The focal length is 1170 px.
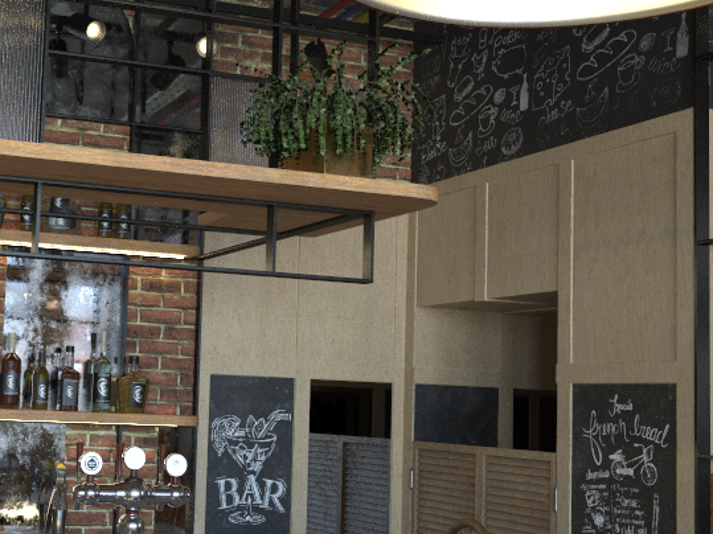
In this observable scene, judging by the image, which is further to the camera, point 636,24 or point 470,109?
point 470,109

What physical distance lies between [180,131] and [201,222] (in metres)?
1.05

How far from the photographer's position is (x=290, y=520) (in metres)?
5.04

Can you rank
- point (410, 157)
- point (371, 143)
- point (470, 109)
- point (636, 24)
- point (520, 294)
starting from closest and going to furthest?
1. point (371, 143)
2. point (636, 24)
3. point (520, 294)
4. point (470, 109)
5. point (410, 157)

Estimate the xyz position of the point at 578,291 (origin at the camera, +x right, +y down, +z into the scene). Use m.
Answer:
(0.78, 0.09, 4.42)

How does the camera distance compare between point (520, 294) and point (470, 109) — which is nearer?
point (520, 294)

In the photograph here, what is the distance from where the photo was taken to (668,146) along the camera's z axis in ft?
13.4

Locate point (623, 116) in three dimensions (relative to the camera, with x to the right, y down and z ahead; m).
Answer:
(0.90, -0.52, 4.31)

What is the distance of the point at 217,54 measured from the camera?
16.7ft

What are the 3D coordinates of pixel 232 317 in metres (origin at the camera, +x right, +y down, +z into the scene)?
(-0.53, 0.22, 4.99)

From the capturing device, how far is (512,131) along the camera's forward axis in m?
4.86

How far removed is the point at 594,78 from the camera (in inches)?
176

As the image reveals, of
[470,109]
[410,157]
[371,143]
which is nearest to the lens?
[371,143]

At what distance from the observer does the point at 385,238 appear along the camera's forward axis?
17.7ft

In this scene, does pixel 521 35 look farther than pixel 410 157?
No

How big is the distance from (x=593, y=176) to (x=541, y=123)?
398 mm

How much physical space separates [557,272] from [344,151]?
1.44 m

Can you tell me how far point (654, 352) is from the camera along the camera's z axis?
407 centimetres

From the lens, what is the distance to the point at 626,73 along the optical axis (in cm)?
432

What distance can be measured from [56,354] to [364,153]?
1831mm

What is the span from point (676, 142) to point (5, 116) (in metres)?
2.17

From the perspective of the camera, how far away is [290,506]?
5.04m

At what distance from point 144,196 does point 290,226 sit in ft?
2.30
